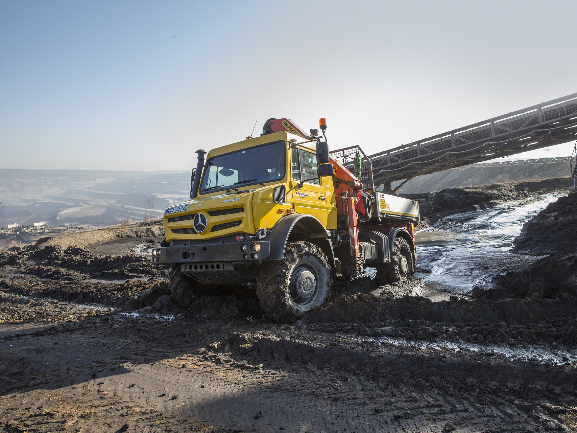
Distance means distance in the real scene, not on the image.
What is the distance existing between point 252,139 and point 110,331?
12.0 feet

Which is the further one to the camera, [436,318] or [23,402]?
[436,318]

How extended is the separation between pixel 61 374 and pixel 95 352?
0.66 meters

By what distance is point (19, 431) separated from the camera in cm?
244

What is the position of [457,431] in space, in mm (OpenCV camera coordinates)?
(1139, 1444, 2338)

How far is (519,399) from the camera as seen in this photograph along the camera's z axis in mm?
2642

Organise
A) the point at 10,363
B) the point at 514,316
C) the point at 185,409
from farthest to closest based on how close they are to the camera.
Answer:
the point at 514,316, the point at 10,363, the point at 185,409

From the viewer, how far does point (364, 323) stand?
488cm

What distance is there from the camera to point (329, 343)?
4002 mm

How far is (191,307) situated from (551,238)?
10.9 metres

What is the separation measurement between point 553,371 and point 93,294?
26.5 feet

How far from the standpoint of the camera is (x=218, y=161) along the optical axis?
6170 mm

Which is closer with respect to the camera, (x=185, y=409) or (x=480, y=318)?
(x=185, y=409)

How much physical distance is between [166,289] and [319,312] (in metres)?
3.37

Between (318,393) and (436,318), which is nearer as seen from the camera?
(318,393)

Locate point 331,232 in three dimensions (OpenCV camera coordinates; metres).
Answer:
(0.78, 0.29, 6.31)

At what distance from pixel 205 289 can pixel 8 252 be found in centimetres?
1836

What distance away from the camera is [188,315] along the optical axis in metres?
5.73

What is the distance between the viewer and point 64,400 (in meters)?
2.90

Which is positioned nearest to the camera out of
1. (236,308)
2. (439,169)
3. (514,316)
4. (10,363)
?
(10,363)

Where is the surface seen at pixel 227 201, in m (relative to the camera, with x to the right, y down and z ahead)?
(-0.84, -0.21, 4.89)

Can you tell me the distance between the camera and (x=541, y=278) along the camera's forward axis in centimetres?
647

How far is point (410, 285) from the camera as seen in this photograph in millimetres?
8334
